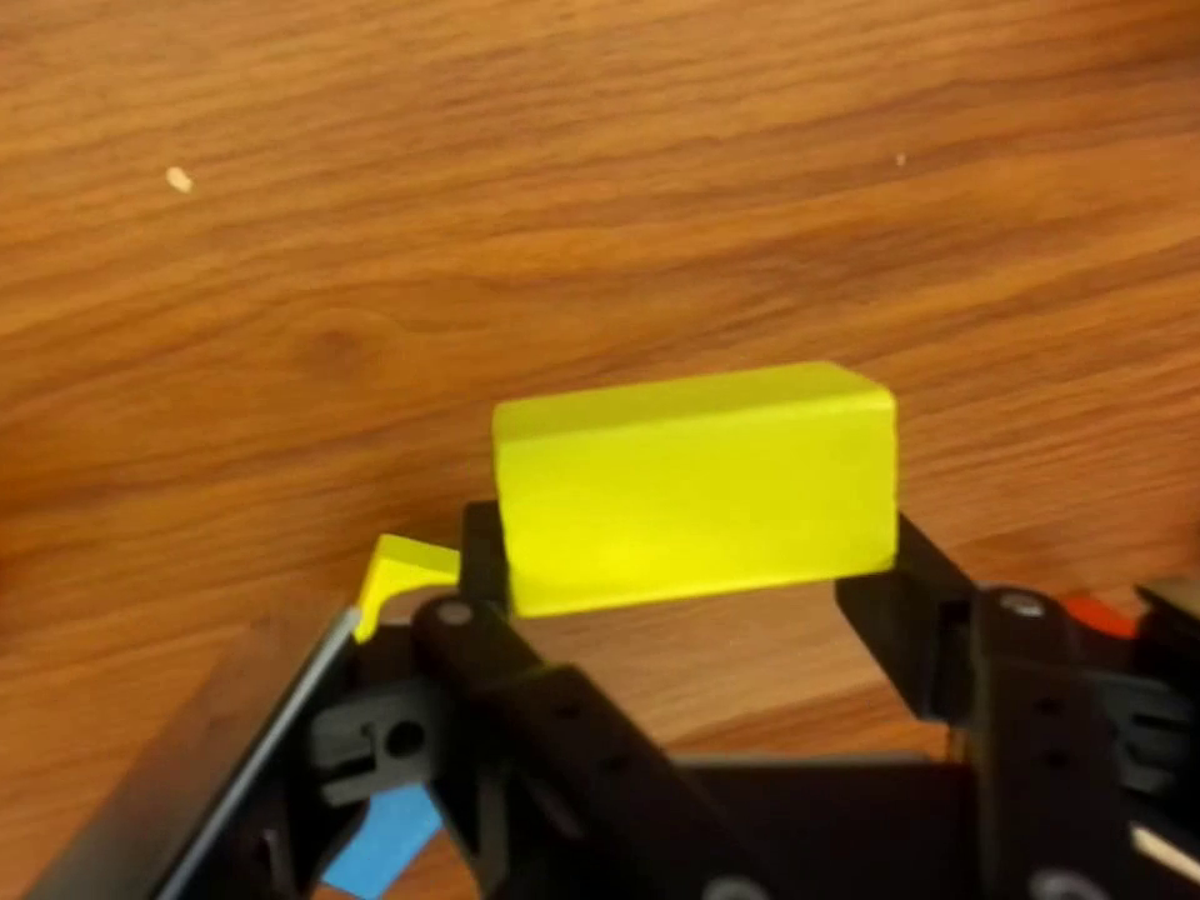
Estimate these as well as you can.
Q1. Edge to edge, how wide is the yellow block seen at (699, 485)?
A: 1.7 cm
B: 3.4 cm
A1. B

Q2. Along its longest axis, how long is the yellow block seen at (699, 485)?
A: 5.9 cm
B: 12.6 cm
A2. A

